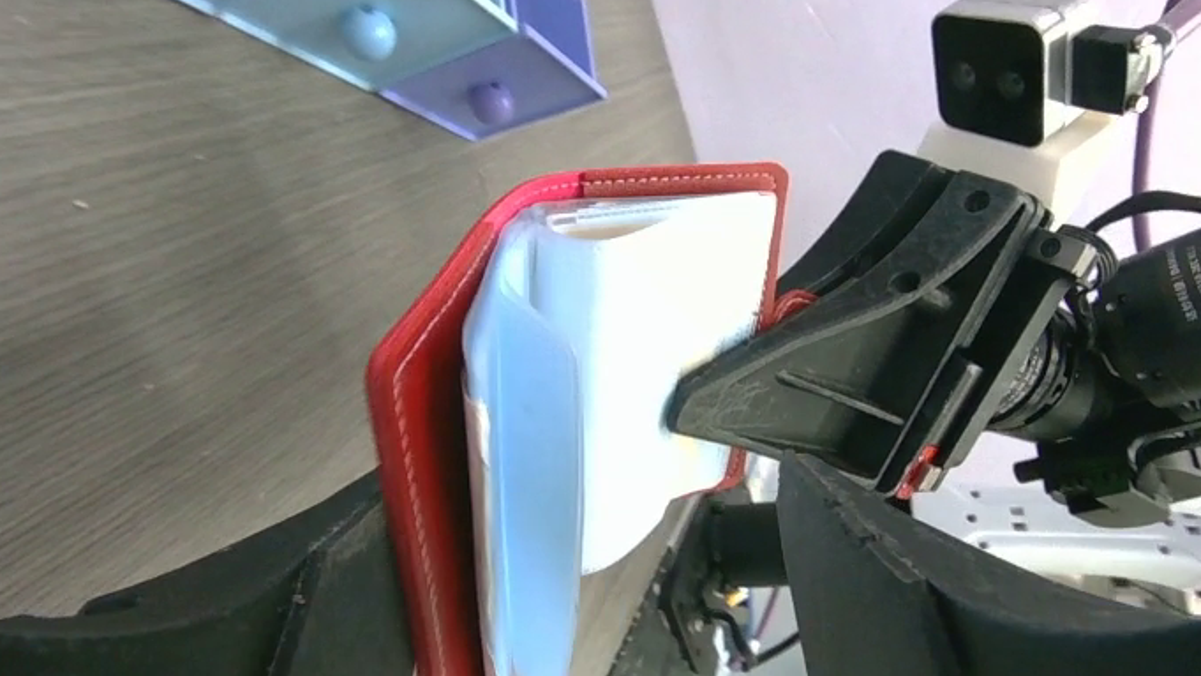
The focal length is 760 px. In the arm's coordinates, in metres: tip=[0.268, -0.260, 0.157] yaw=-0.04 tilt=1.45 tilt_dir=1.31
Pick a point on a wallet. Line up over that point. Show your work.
Wallet: pixel (417, 366)
Where the gripper would land: (155, 540)
Gap right in the image: about -0.051 m (measured in the arm's xy plane; from this camera angle, the point appears right of the landing spot)
Gap up in the image: about -0.001 m
Image right, in the arm's axes = (cos(yaw), sin(yaw)) = (cos(-0.04), sin(-0.04)) = (0.999, -0.040)
Image up, in the arm's axes = (-sin(yaw), cos(yaw)) = (0.040, 0.999)
Move = gap right * image right + gap up * image up = -0.051 * (0.999, -0.040) + (-0.001) * (0.040, 0.999) = (-0.051, 0.001) m
Target = tip + move = (0.268, -0.260) + (-0.051, 0.001) = (0.217, -0.259) m
Length of the move = sqrt((-0.051)^2 + 0.001^2) = 0.051 m
Lined up before the move (within 0.02 m)? 0.051 >= 0.02, so no
